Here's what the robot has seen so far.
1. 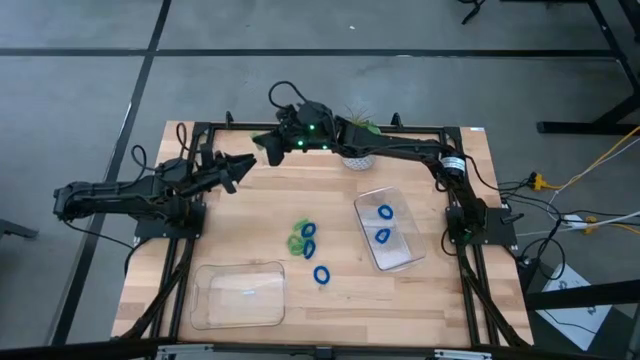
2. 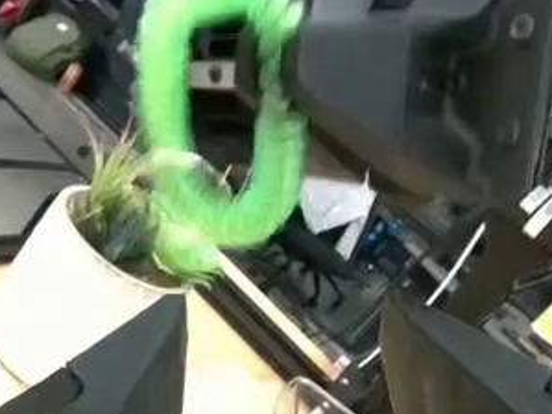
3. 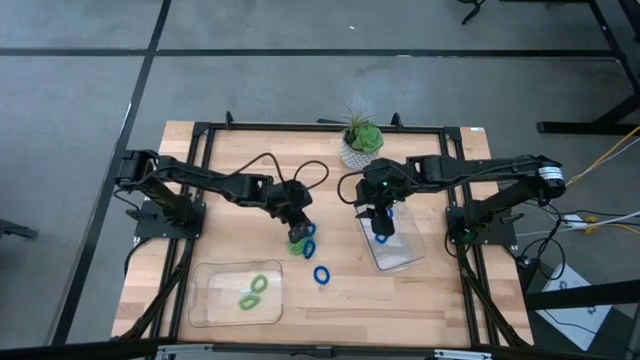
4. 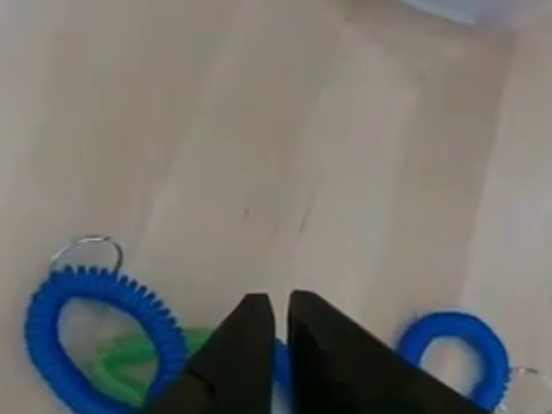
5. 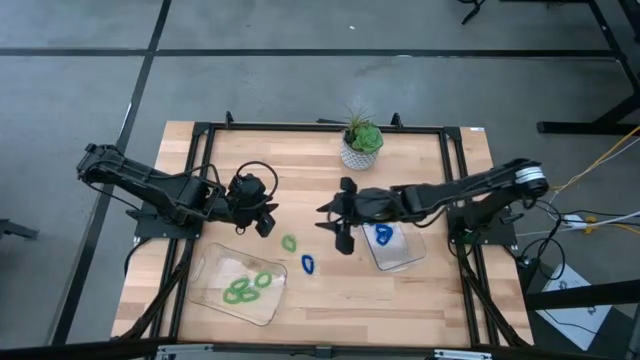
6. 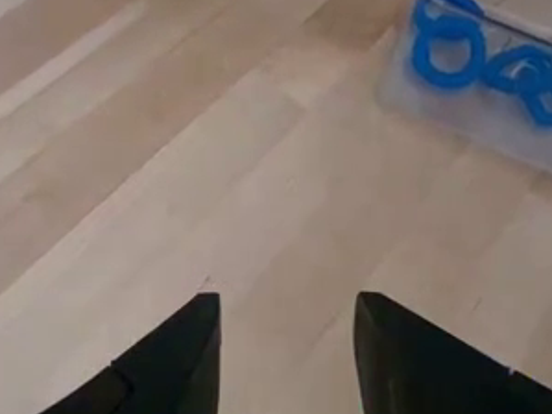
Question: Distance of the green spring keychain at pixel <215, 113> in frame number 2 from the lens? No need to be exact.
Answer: 14 centimetres

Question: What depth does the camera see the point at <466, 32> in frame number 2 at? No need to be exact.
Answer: 15 centimetres

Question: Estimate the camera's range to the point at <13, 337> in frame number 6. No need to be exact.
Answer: 28 centimetres

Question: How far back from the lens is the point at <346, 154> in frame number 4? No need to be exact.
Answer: 26 centimetres

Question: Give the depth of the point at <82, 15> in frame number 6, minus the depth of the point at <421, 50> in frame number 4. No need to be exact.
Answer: 10 centimetres

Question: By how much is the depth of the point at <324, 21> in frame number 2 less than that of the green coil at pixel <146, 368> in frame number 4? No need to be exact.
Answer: 6 centimetres

